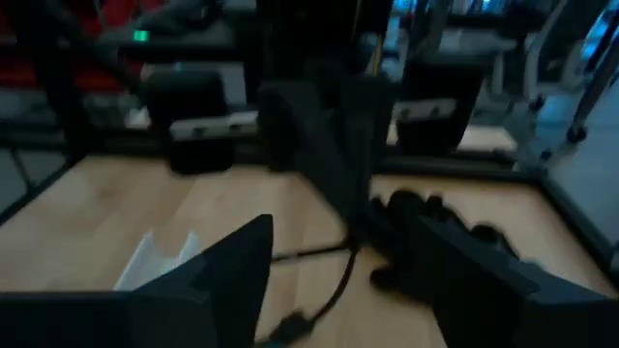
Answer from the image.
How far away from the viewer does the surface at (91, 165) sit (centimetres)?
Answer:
approximately 49.6 cm
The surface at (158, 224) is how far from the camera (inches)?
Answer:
approximately 15.8 in
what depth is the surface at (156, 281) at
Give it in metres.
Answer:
approximately 0.063 m
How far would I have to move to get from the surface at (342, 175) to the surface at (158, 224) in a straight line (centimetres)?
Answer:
approximately 34.0 cm
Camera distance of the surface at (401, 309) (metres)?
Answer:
approximately 0.321 m
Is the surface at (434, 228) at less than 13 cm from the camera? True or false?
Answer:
true
